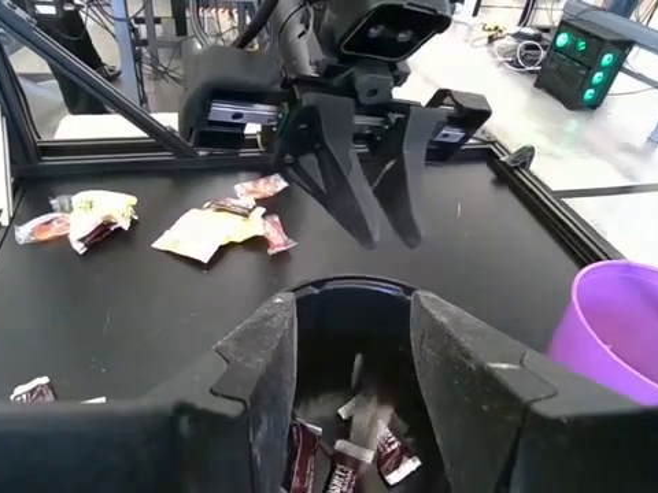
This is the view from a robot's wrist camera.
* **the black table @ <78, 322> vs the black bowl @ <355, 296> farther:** The black table
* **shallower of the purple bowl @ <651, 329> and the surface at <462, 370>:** The surface at <462, 370>
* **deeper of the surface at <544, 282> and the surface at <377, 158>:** The surface at <544, 282>
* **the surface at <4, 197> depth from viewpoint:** 52.6 cm
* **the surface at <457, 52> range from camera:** 399.9 cm
